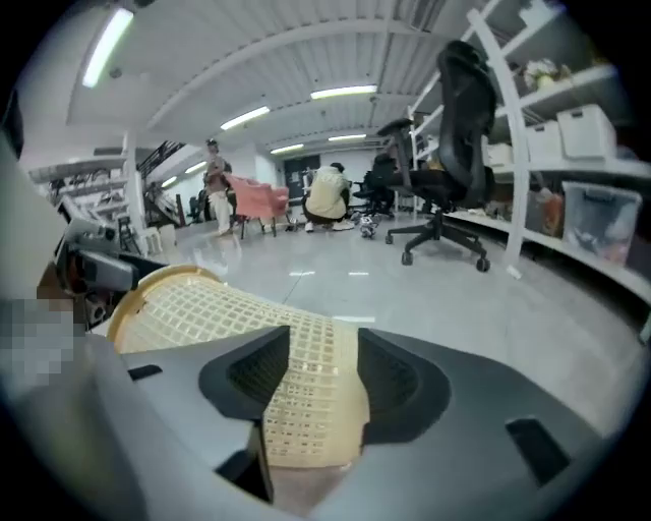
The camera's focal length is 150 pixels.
Which one's nearer, point (323,139) or point (374,307)? Tell me briefly. Point (374,307), by the look of it.
Tell me the distance from the camera to point (221,124). Answer in a sentence. The depth is 296.3 cm.
Which is closer: point (372,231), point (381,311)? Answer in a sentence. The closer one is point (381,311).
In terms of distance to the camera, which is greater: point (390,179) or point (240,162)? Answer in a sentence. It's point (240,162).
